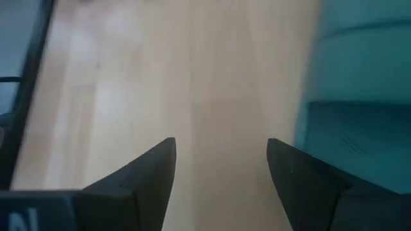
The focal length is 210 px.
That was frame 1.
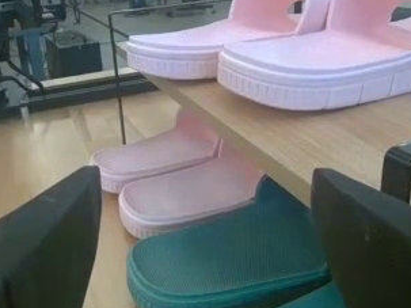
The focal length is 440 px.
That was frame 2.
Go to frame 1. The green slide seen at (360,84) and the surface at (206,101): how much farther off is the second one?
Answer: 4.0 centimetres
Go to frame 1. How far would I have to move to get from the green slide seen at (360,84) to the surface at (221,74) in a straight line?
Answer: 8.2 centimetres
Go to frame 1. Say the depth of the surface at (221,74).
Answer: 14.9 centimetres
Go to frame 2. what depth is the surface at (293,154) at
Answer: 22.1 centimetres
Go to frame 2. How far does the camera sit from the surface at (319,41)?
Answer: 32.1 centimetres
